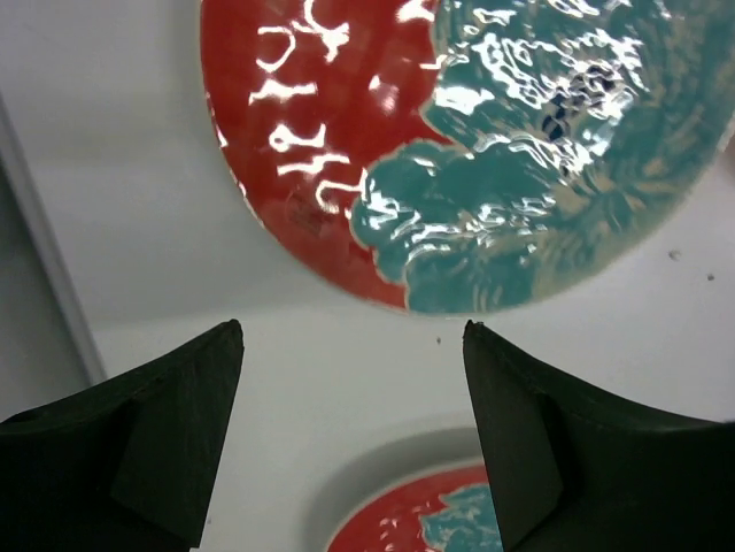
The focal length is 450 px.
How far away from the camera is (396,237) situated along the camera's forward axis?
209 mm

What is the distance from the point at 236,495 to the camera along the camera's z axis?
11.72 inches

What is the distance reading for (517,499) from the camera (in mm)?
97

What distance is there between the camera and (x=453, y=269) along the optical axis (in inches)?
8.55

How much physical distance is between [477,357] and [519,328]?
0.14 meters

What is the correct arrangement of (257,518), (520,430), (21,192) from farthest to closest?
(257,518), (21,192), (520,430)

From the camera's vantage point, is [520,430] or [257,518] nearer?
[520,430]

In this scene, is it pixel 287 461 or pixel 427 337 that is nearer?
pixel 427 337

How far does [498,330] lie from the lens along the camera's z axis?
0.26 meters

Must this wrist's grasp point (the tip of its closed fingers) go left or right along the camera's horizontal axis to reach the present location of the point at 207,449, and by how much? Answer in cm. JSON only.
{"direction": "left", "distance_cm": 3.7}

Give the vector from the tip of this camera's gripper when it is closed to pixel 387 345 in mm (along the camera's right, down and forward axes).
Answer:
(16, 20, 104)

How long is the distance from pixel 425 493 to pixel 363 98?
248 millimetres

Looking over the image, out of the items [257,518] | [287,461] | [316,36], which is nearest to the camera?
[316,36]

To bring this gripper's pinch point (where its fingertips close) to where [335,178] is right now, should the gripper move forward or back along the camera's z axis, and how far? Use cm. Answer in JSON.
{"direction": "forward", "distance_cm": 4.5}

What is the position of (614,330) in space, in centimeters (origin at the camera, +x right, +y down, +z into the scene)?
(14.4, 3.2, 26.5)

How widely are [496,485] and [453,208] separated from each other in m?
0.13

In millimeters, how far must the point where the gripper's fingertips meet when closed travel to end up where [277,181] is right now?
79

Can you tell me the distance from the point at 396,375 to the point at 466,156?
13.1cm

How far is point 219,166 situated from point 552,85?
150mm

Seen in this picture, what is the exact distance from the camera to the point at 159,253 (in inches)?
8.46

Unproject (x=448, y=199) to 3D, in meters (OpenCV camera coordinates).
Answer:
(0.035, -0.035, 0.207)

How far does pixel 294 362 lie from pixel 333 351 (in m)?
0.02

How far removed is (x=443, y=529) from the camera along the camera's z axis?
0.32 metres

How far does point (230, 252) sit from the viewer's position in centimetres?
21.8

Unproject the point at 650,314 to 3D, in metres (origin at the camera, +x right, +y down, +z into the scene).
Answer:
(0.164, 0.022, 0.262)

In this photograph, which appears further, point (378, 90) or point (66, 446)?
point (378, 90)

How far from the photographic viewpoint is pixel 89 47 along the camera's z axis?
0.570 ft
